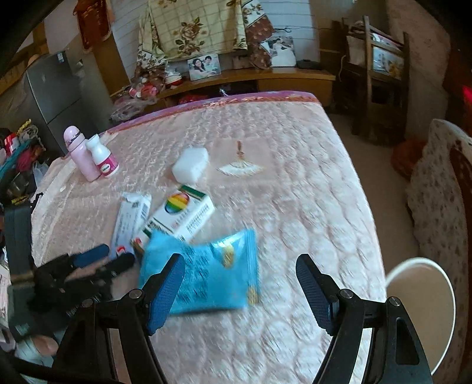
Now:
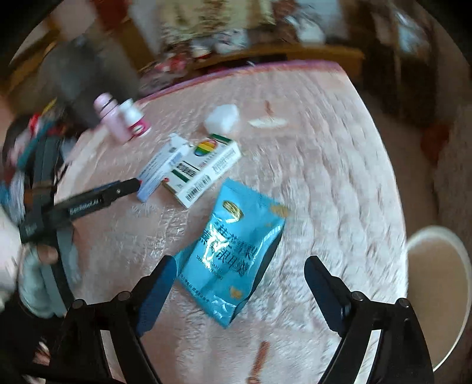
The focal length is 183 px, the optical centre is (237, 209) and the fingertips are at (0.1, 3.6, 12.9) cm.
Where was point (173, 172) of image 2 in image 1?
[144, 232]
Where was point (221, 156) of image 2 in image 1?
[195, 215]
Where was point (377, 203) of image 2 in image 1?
[356, 259]
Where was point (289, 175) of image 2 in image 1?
[265, 234]
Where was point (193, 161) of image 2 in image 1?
[165, 220]
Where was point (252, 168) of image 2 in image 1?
[225, 226]
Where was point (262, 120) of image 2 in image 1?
[234, 165]
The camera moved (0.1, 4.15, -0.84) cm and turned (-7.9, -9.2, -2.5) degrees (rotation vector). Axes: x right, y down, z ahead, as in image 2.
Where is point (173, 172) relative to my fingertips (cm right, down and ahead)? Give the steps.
In image 1: (144, 232)
Lens distortion: too large to triangulate
Depth ~ 22.2 cm
Right of the camera ~ -8.3 cm
Down from the camera ~ -4.7 cm
Offset = (right, down, depth) - fingertips = (-8.3, -4.7, 22.2) - (0.1, 3.6, 12.9) = (-8.4, -8.3, 9.3) cm
Would the fingertips close on that exact spot? no
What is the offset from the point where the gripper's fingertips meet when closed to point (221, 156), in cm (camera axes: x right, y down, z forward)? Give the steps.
In image 1: (195, 215)
Lens distortion: small
With the camera's turn undone = (195, 215) rotated by (7.9, 9.2, 2.5) degrees = (225, 189)
Shift in y = 189 - 156 = 33 px
Pixels from centre = 189 - 209 = -20 px
Depth = (focal length * move down - pixels from centre * move ahead) / shift = (183 * 4.15 - (-20) * (-0.84)) / 33 = (759.45 - 16.8) / 33 = 742.65 / 33 = 22.5 cm
Right of the camera ~ -2.0 cm
Down from the camera ~ -6.7 cm
Offset = (right, down, depth) - fingertips = (-2.0, -6.7, 22.5) - (0.1, 3.6, 12.9) = (-2.1, -10.3, 9.6) cm
Would the fingertips close on that exact spot? no
